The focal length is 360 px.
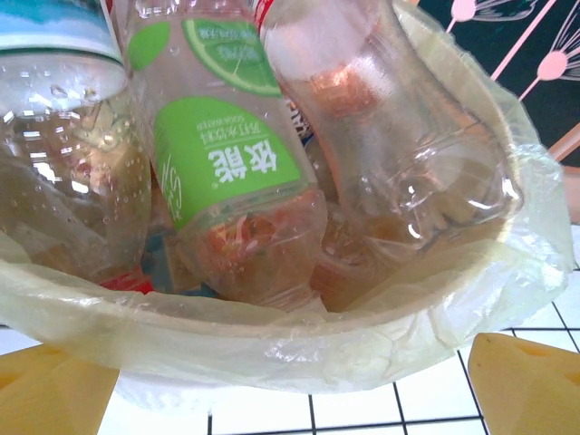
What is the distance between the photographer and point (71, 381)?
76 mm

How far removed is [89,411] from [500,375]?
0.313 feet

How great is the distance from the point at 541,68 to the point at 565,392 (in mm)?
459

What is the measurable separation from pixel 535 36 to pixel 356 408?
0.428 metres

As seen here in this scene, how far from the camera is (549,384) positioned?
6.7 centimetres

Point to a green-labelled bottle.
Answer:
(227,154)

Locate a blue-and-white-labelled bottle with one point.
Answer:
[54, 136]

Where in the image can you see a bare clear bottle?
(399, 163)

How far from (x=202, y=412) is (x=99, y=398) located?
279 mm

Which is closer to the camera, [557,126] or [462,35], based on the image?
[462,35]

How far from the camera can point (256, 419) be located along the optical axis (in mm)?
337

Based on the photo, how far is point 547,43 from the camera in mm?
376

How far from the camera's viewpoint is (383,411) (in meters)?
0.373

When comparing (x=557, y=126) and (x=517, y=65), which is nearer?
(x=517, y=65)

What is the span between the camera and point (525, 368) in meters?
0.074

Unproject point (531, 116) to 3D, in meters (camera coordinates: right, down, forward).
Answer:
(0.315, -0.133, 0.459)

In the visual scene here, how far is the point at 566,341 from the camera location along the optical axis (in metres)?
0.496

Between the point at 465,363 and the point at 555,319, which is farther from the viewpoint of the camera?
the point at 555,319

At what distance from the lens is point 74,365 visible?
76 mm

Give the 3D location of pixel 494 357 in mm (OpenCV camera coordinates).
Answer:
(49, 33, 84)
